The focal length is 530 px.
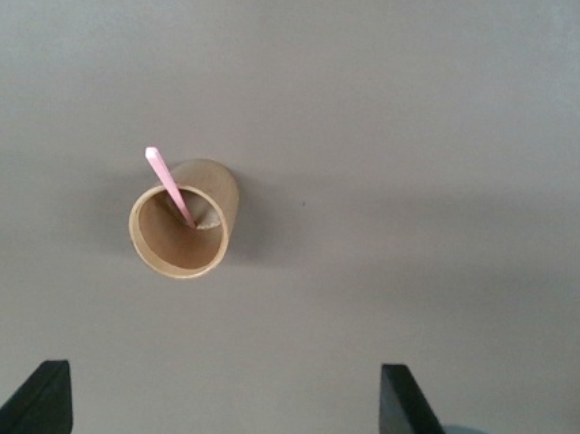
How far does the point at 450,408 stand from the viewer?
0.629 m

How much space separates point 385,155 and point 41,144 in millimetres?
357

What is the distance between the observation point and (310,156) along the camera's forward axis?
54.1 centimetres

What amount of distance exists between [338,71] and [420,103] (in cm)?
8.9

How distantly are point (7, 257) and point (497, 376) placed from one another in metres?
0.566

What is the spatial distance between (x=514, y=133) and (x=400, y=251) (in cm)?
16.8

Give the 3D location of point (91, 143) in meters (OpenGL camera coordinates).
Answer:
(-0.206, 0.077, -0.532)

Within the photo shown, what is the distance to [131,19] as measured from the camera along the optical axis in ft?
1.635

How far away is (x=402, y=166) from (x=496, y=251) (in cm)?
14.1

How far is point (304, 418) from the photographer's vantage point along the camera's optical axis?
630 mm

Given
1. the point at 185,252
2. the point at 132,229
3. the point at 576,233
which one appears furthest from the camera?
the point at 576,233

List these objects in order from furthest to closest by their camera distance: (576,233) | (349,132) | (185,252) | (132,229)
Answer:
(576,233) → (349,132) → (185,252) → (132,229)

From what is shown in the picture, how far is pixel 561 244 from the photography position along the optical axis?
57.4 cm

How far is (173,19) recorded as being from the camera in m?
0.499

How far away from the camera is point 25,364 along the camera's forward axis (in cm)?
60.4

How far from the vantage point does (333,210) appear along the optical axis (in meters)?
0.558

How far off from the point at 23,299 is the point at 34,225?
8.9cm

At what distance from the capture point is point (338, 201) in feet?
1.822

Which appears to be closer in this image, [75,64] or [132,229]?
[132,229]

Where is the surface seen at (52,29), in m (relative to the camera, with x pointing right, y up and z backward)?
(-0.236, 0.187, -0.499)

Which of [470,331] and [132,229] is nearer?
[132,229]

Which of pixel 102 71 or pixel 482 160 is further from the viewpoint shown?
pixel 482 160

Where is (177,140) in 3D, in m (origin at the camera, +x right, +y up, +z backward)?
(-0.116, 0.079, -0.533)
